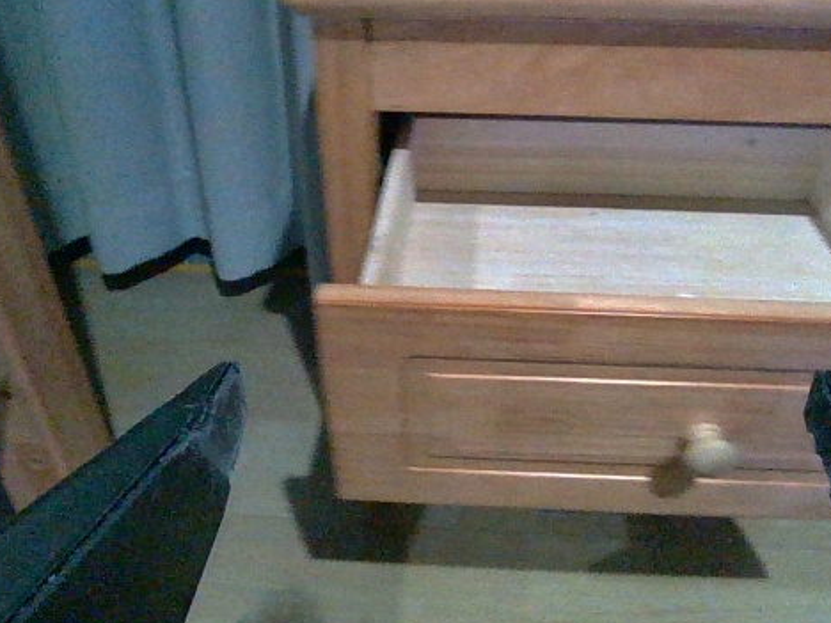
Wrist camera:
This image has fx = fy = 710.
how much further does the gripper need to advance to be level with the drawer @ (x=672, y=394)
171 millimetres

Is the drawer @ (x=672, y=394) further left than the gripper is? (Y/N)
N

